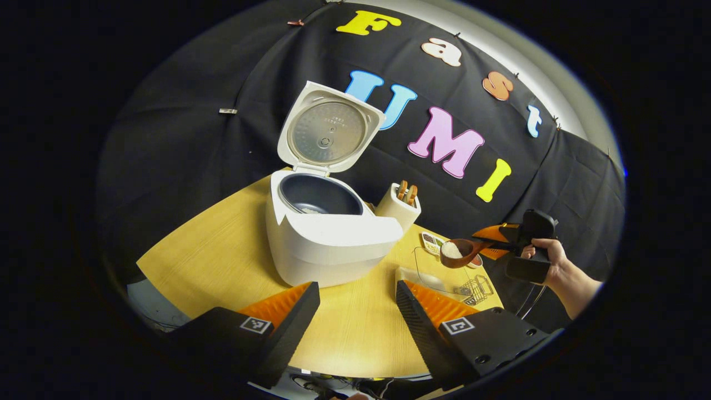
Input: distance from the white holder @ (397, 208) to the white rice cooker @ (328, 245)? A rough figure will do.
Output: 369 mm
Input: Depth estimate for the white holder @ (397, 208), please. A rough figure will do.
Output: 556 mm
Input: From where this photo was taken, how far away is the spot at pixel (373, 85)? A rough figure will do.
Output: 620 mm
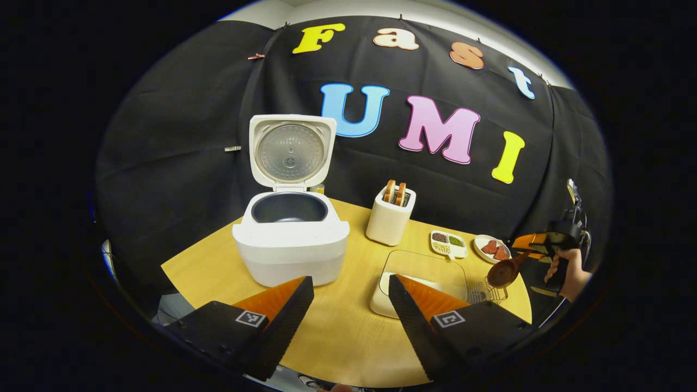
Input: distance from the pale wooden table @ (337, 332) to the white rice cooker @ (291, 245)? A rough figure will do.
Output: 229 mm
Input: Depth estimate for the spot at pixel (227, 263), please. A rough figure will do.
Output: 362 mm
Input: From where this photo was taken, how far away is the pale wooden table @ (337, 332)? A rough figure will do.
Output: 251 mm
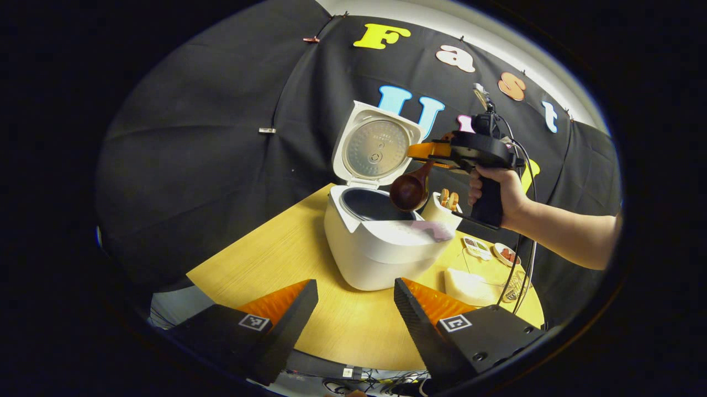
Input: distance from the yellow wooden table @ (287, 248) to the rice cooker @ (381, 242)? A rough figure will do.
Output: 261 mm
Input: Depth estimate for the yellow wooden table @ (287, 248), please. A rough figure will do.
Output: 405 mm
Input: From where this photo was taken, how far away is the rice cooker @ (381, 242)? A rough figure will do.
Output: 260 mm
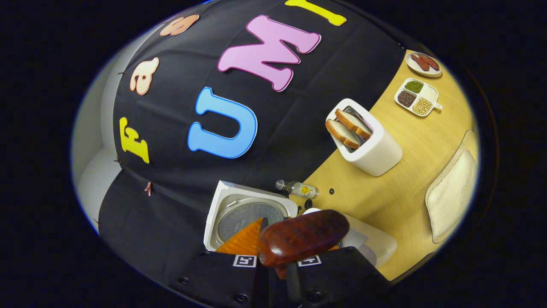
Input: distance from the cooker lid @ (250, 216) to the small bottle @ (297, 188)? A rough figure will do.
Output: 250 mm
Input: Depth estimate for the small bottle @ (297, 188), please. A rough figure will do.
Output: 503 mm
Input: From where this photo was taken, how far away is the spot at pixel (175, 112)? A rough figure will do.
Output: 447 mm
